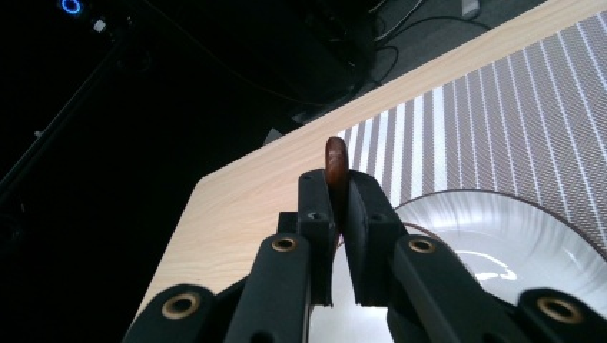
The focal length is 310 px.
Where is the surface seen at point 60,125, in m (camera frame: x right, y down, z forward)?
(-0.832, -0.159, 1.060)

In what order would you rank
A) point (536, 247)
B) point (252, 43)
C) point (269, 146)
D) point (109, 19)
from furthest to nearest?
1. point (252, 43)
2. point (109, 19)
3. point (269, 146)
4. point (536, 247)

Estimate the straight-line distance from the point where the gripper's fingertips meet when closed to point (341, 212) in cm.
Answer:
1.6

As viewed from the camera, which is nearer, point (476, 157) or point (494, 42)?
point (476, 157)

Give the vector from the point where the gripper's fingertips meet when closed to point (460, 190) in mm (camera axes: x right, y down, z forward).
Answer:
(102, 7, 107)

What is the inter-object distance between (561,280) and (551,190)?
6.4cm

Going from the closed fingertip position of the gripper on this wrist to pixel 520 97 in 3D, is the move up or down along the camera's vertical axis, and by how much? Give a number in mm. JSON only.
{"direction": "up", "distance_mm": 69}

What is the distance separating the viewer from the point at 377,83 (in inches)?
64.17

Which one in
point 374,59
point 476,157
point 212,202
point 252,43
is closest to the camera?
point 476,157

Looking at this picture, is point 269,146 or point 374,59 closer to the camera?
point 269,146

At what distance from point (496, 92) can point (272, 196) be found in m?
0.314

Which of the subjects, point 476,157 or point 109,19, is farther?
point 109,19

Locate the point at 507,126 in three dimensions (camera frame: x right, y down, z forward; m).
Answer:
(0.169, -0.037, 0.255)

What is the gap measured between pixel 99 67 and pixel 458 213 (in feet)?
4.447

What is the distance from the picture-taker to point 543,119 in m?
0.237

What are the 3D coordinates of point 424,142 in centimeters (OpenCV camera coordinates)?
(12.2, -2.9, 31.1)

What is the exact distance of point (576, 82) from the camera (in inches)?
9.21

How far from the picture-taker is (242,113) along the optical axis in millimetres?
1659

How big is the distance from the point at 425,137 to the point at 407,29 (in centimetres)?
163.6

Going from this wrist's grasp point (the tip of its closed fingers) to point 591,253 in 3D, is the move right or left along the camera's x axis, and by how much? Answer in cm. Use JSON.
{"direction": "right", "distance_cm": 13.6}

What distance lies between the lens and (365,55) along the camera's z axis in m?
1.667

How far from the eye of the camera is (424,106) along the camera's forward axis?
338mm

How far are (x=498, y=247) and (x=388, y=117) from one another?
0.676 feet

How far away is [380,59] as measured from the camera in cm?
174.5

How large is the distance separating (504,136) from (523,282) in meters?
0.121

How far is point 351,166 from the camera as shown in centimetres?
37.5

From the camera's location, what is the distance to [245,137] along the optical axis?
1.654 metres
